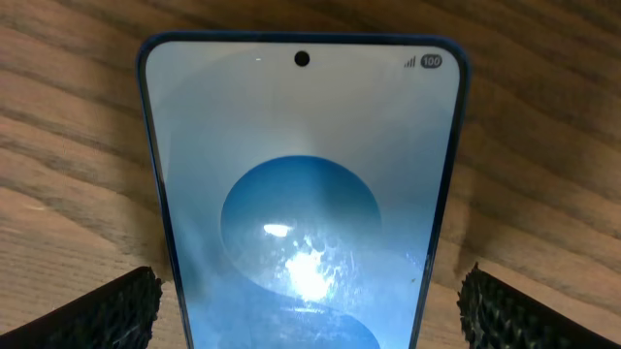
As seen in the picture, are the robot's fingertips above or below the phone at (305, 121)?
below
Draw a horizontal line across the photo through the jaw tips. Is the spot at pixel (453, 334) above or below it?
below
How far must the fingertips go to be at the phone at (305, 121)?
5.1 cm
